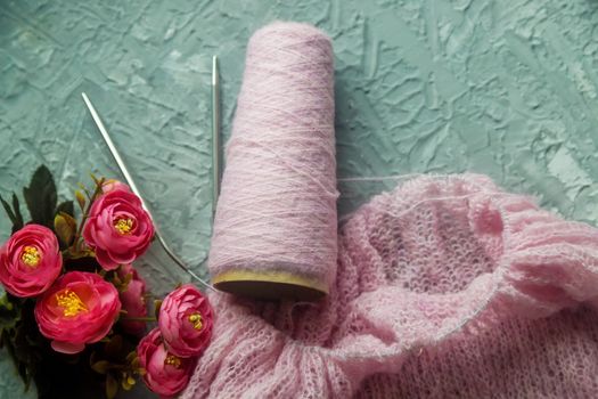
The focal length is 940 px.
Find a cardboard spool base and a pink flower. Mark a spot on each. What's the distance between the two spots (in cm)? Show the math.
Cardboard spool base: at (269, 285), depth ≈ 59.1 cm
Pink flower: at (78, 310), depth ≈ 57.8 cm
Offset in the image plane ≈ 11.9 cm
Depth offset = 59.1 - 57.8 = 1.3 cm
Distance = √(offset in the image plane² + depth offset²) = √(11.9² + 1.3²) = 12.0 cm
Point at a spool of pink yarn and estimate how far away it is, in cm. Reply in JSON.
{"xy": [279, 172], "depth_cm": 59.3}
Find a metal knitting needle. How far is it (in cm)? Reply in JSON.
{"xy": [136, 190], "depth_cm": 66.3}
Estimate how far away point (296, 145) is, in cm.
60.1
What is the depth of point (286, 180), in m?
0.591
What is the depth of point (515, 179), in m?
0.660
